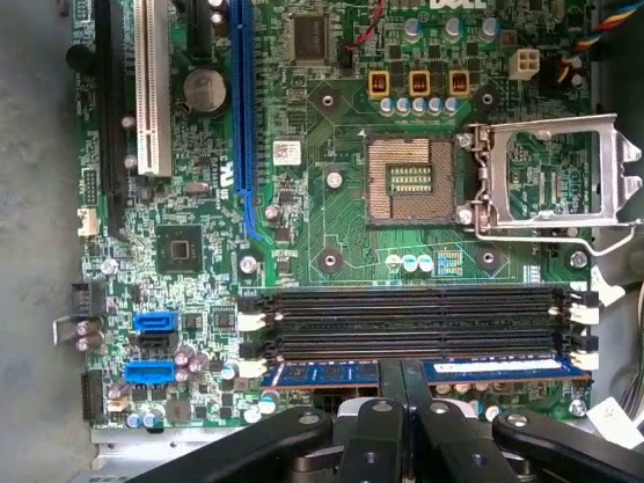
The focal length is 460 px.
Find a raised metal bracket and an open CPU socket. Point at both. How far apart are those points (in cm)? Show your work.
Raised metal bracket: at (548, 175), depth ≈ 21.7 cm
Open CPU socket: at (405, 175), depth ≈ 21.6 cm
Gap in the image plane ≈ 6.8 cm
Depth gap = 21.7 − 21.6 = 0.1 cm
Distance = √(gap in the image plane² + depth gap²) = √(6.8² + 0.1²) = 6.8 cm
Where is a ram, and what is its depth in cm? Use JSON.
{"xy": [505, 367], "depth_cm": 19.3}
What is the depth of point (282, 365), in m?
0.206
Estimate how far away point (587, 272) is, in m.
0.218
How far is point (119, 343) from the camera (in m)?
0.221
